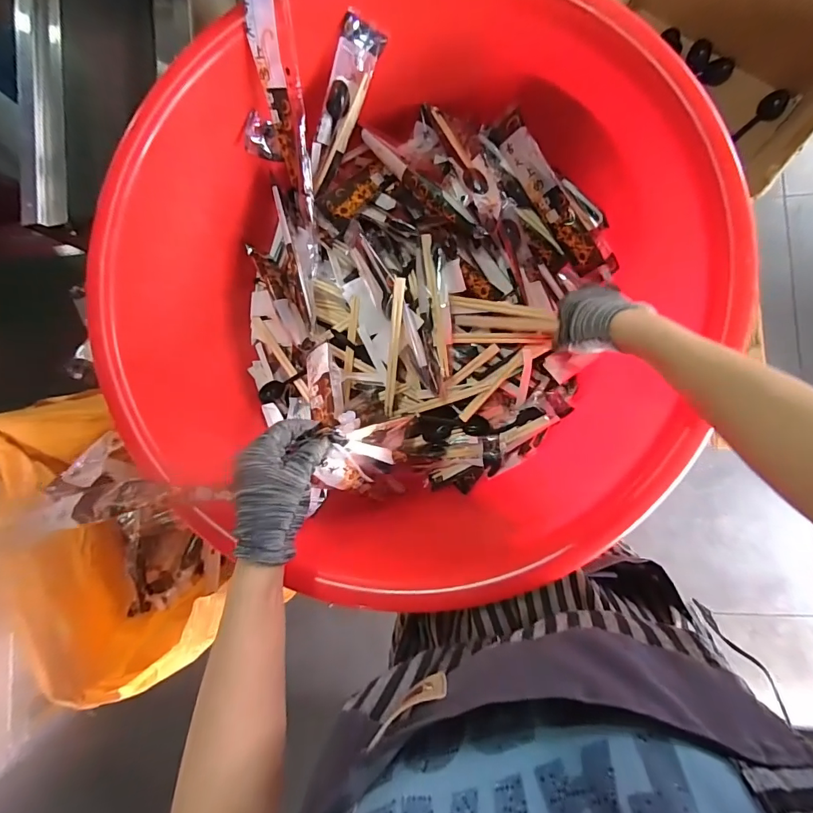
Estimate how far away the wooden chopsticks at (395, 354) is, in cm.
57.4
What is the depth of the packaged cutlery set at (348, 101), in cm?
55.8
